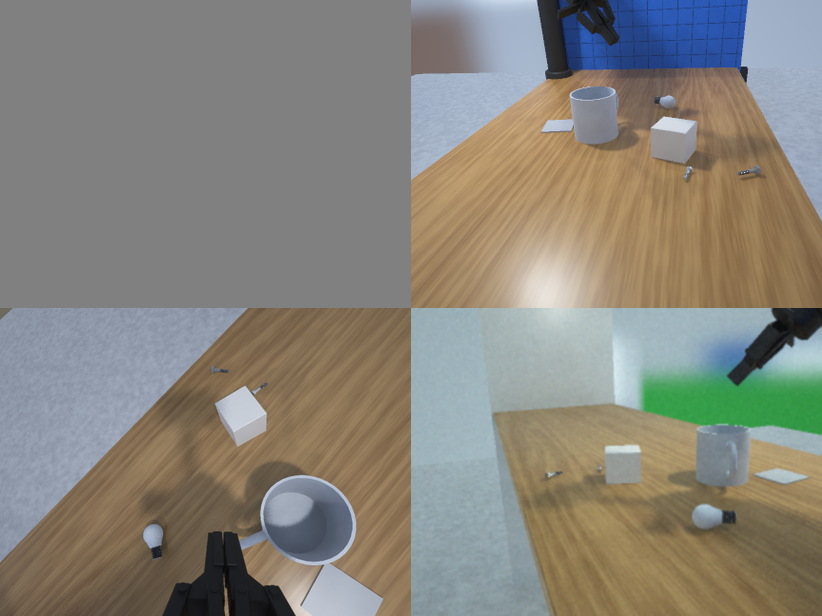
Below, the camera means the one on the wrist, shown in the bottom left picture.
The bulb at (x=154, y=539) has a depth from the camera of 29.5 cm.
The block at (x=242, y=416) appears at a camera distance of 29.0 cm.
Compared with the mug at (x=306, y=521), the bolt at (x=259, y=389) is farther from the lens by 8.3 cm.
